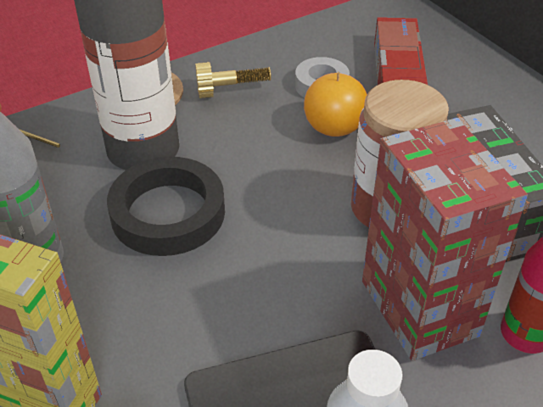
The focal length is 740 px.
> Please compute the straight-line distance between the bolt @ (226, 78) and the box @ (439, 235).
0.405 metres.
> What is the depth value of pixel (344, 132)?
0.764 metres.
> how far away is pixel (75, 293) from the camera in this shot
0.641 metres.
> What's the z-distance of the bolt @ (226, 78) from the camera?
0.824 metres.
